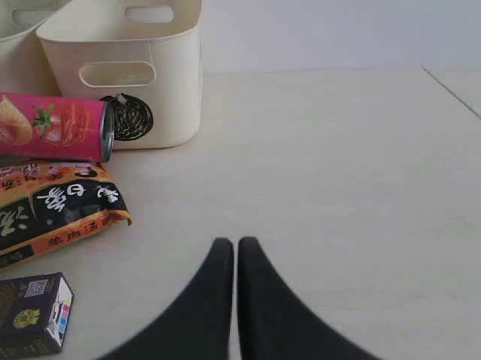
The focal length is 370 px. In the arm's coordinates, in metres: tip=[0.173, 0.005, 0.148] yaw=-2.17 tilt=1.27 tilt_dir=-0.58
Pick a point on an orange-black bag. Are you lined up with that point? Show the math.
Orange-black bag: pixel (57, 210)
Going straight down, the gripper lands: below the picture
Offset right in the picture ≈ -0.161 m
Offset up in the picture ≈ 0.156 m
Picture right, in the arm's axes = (cos(yaw), sin(yaw)) = (cos(-2.17), sin(-2.17)) = (-0.564, -0.826)
Picture up, in the arm's axes = (-sin(yaw), cos(yaw)) = (0.826, -0.564)
Move = offset right × picture right + offset up × picture up = -0.161 × (-0.564, -0.826) + 0.156 × (0.826, -0.564) = (0.220, 0.045) m
Target = tip + move = (0.173, 0.005) + (0.220, 0.045) = (0.393, 0.050) m
Length of the move = √(0.220² + 0.045²) = 0.225 m
Lined up (within 0.02 m)? 0.225 ≥ 0.02, so no
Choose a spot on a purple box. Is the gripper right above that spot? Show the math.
Purple box: pixel (30, 312)
Going straight down, the gripper lands: below the picture
Offset right in the picture ≈ -0.148 m
Offset up in the picture ≈ 0.066 m
Picture right, in the arm's axes = (cos(yaw), sin(yaw)) = (cos(-2.17), sin(-2.17)) = (-0.564, -0.826)
Picture up, in the arm's axes = (-sin(yaw), cos(yaw)) = (0.826, -0.564)
Move = offset right × picture right + offset up × picture up = -0.148 × (-0.564, -0.826) + 0.066 × (0.826, -0.564) = (0.138, 0.085) m
Target = tip + move = (0.173, 0.005) + (0.138, 0.085) = (0.311, 0.090) m
Length of the move = √(0.138² + 0.085²) = 0.162 m
Lined up (within 0.02 m)? 0.162 ≥ 0.02, so no
